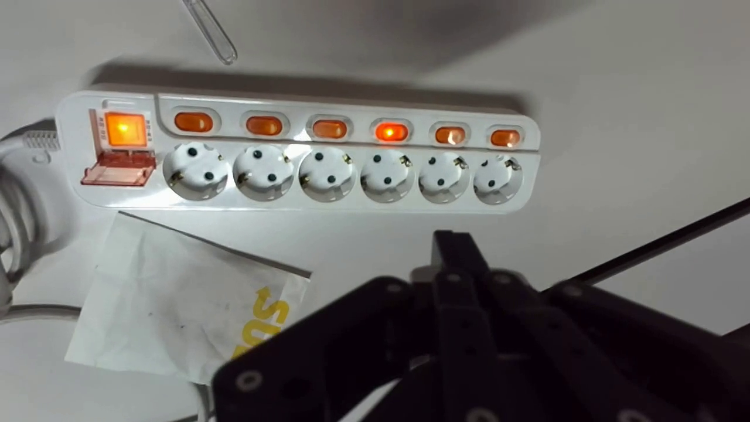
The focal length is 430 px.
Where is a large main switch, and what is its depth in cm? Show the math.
Location: (126, 129)
Edge pixels: (126, 113), (126, 148)
Span in pixels = 148 − 113 = 35 px
True span ≈ 2.1 cm
Depth = focal length × true span ÷ span in pixels = 430 × 2.1 ÷ 35 = 25.8 cm
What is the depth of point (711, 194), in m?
0.41
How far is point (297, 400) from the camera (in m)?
0.09
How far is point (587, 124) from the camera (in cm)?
35.5
